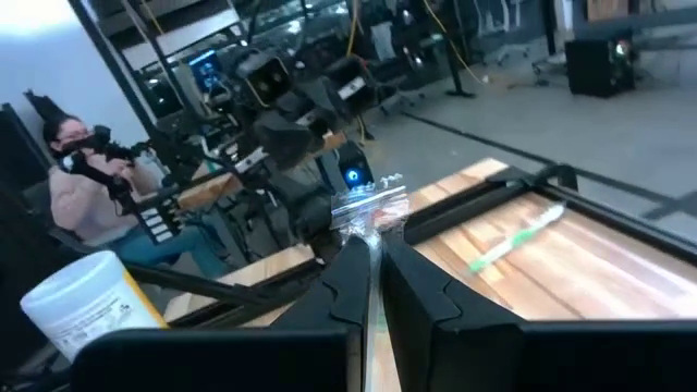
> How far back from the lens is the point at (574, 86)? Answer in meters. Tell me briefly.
Estimated at 3.01 meters.
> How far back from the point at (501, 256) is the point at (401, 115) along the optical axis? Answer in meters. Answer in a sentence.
The point at (401, 115) is 3.99 meters farther back.
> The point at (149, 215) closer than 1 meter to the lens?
No.
